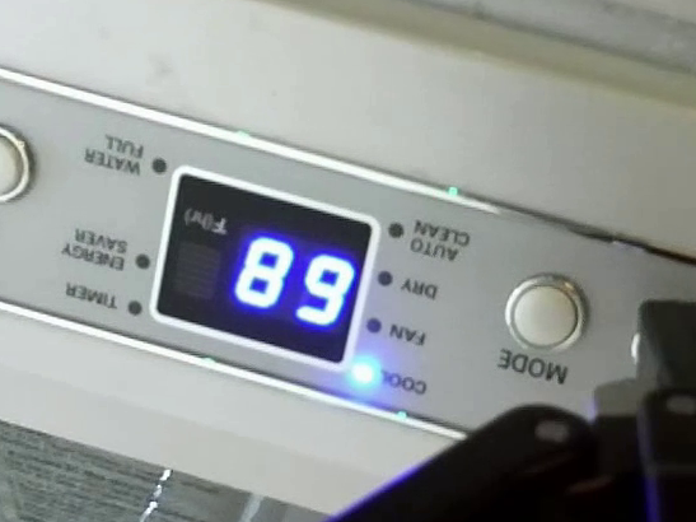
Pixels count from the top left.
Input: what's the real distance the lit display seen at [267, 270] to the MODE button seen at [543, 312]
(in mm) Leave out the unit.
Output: 56
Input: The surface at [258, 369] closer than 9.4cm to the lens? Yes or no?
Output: no
